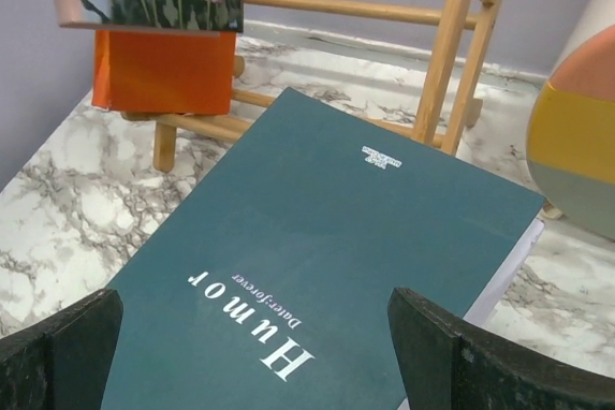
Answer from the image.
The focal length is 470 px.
I need to know whether the orange book located at <163, 72> is less than 96 centimetres from the hand's fingertips.
A) No
B) Yes
=> B)
How far ahead along the tool axis is the teal book located at <334, 214> from the TCP?
A) 9.0 centimetres
B) 35.5 centimetres
C) 22.5 centimetres
D) 14.2 centimetres
=> A)
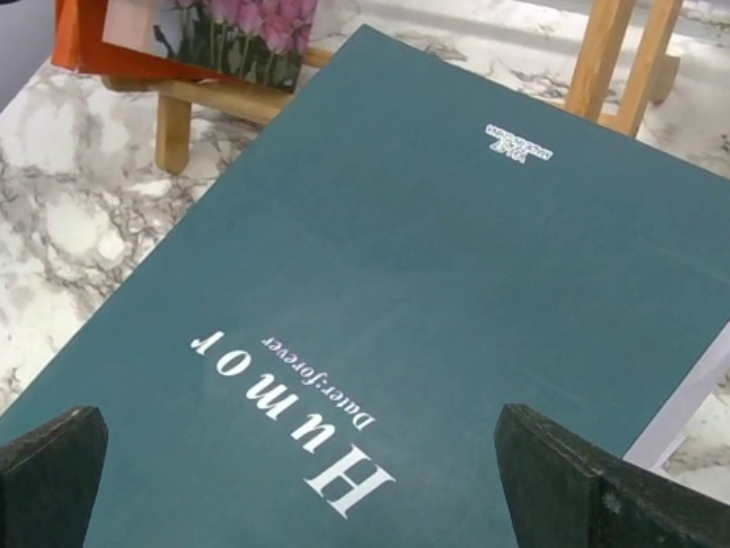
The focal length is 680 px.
I need to know whether the teal book located at <448, 256> is less than 5 centimetres from the hand's fingertips.
A) No
B) Yes
=> A)
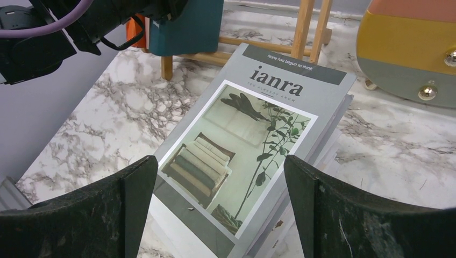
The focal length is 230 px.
I need to know whether the teal book located at <185, 35> is less than 48 centimetres from the hand's fingertips.
A) Yes
B) No
=> A)
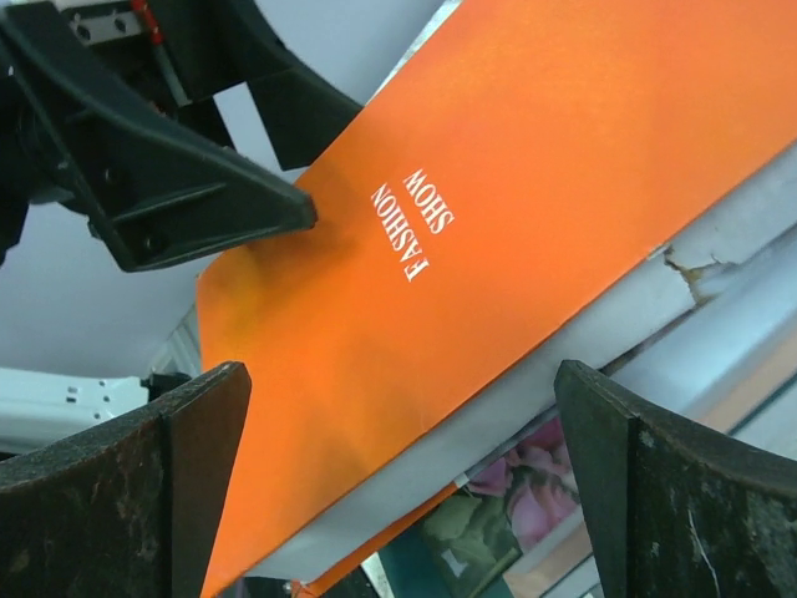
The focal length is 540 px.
I need to know whether the orange book located at <575, 117> is less than 4.6 centimetres from the hand's fingertips.
A) No
B) Yes
=> A)
